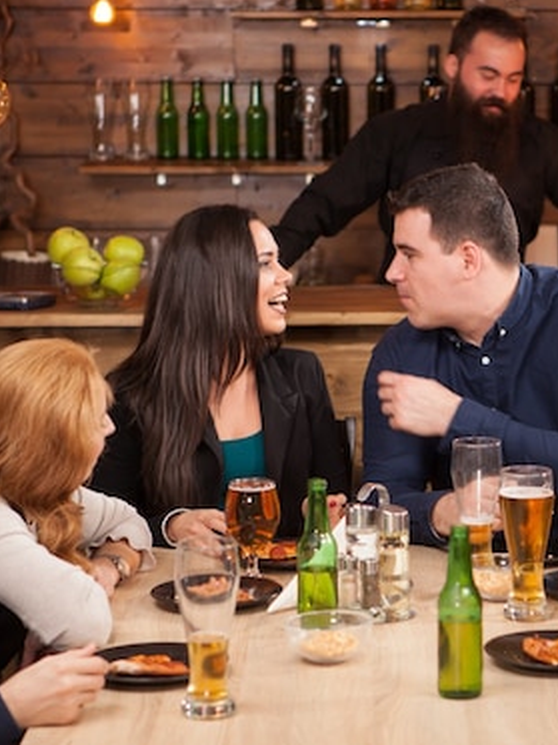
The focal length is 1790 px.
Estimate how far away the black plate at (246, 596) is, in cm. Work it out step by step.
Edges: (150, 595), (281, 590)
Real size ≈ 20.1 cm
Apparent size = √((281 - 150)² + (595 - 590)²) = 131 px
Distance from the camera = focal length · real size / apparent size = 1790 · 20.1 / 131 = 274.6 cm
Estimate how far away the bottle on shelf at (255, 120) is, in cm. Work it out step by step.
Edges: (256, 79), (256, 161)
Real size ≈ 28.8 cm
Apparent size = 161 - 79 = 82 px
Distance from the camera = focal length · real size / apparent size = 1790 · 28.8 / 82 = 628.7 cm
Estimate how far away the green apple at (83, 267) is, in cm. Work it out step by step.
Edges: (61, 264), (105, 264)
Real size ≈ 11.6 cm
Apparent size = 105 - 61 = 44 px
Distance from the camera = focal length · real size / apparent size = 1790 · 11.6 / 44 = 471.9 cm
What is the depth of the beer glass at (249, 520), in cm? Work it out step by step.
Edges: (252, 476), (252, 575)
Real size ≈ 15.9 cm
Apparent size = 575 - 476 = 99 px
Distance from the camera = focal length · real size / apparent size = 1790 · 15.9 / 99 = 287.5 cm
